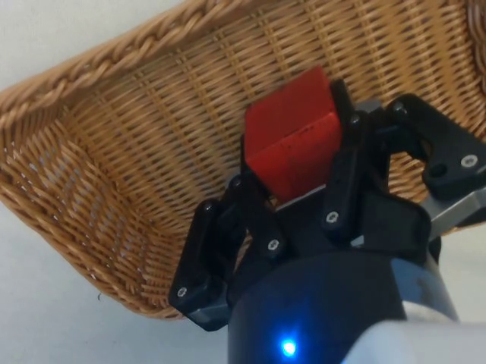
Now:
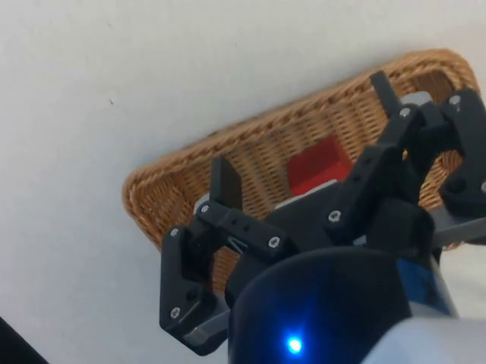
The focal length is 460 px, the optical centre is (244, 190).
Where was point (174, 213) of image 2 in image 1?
[71, 182]
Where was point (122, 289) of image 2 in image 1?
[26, 295]
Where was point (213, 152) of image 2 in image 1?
[108, 67]
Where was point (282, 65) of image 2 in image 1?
out of view
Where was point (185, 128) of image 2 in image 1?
[77, 42]
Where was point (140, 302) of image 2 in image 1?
[54, 311]
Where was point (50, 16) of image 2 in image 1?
out of view
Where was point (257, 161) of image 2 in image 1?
[196, 94]
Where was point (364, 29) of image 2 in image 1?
out of view
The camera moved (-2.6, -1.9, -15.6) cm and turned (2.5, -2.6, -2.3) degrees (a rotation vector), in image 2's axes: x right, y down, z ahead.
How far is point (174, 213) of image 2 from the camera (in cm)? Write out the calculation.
Same point in image 1: (71, 182)
Lens distortion: small
Without the rotation = (71, 182) rotated by (-2.5, 2.6, 2.3) degrees = (95, 196)
Shift in x = 95 − 174 = -79 px
Pixels from centre = 95 − 244 = -149 px
Depth = (focal length × move right − pixels from centre × move ahead) ÷ shift = (460 × (-2.6) − (-149) × (-15.6)) ÷ (-79) = (-1196 − 2324.4) ÷ (-79) = -3520.4 ÷ (-79) = 44.6 cm
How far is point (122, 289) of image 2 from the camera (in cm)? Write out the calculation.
Same point in image 1: (26, 295)
Lens distortion: small
Without the rotation = (26, 295) rotated by (-2.5, 2.6, 2.3) degrees = (45, 306)
Shift in x = 45 − 122 = -77 px
Pixels from centre = 45 − 244 = -199 px
Depth = (focal length × move right − pixels from centre × move ahead) ÷ shift = (460 × (-2.6) − (-199) × (-15.6)) ÷ (-77) = (-1196 − 3104.4) ÷ (-77) = -4300.4 ÷ (-77) = 55.8 cm
